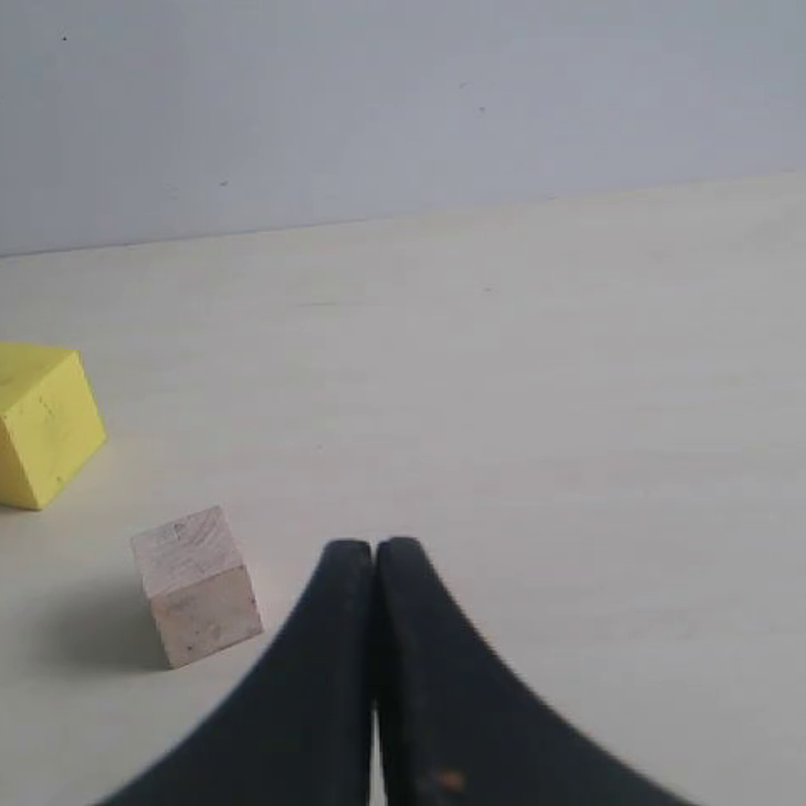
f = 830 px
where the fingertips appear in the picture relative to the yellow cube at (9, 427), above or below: below
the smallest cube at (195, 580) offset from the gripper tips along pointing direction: 168 millimeters
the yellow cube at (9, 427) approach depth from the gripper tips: 261 millimeters
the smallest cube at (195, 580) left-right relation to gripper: left
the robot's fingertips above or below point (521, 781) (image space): above
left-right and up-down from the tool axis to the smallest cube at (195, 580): left: 63 millimeters, then down: 112 millimeters
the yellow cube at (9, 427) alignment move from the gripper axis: left: 166 millimeters, then down: 90 millimeters
